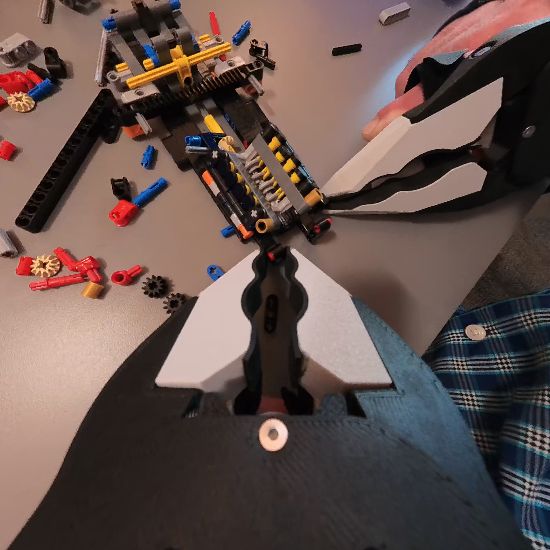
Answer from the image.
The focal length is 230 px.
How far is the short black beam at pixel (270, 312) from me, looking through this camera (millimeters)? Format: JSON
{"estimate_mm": 143}
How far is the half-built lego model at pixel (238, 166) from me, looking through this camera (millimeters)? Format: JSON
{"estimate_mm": 133}
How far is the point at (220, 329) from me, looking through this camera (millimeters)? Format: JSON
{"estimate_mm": 79}
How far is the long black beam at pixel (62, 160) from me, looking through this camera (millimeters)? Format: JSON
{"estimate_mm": 136}
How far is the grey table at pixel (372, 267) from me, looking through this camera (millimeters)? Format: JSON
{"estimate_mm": 168}
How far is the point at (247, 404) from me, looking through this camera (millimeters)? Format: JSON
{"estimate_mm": 132}
